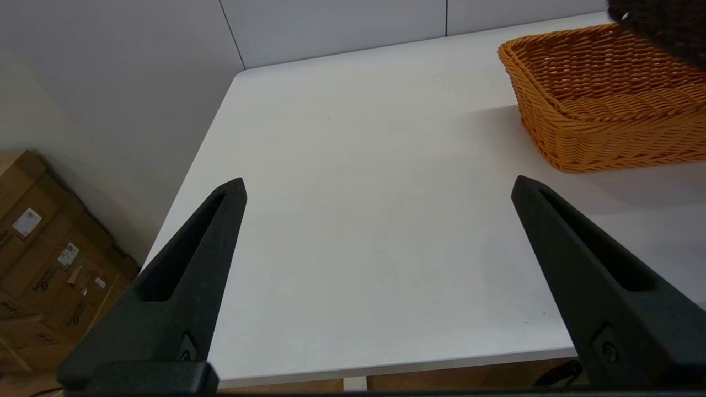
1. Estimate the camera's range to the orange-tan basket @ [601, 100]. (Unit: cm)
45.5 cm
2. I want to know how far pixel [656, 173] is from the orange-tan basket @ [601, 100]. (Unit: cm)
13.7 cm
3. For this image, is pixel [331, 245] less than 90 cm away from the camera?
yes
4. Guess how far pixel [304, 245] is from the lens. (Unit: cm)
36.0 cm
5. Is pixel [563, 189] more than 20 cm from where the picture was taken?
yes
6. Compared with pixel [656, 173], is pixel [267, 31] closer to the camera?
no
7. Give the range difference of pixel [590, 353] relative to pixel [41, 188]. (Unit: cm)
-72.3 cm
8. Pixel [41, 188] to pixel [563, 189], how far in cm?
103.5 cm
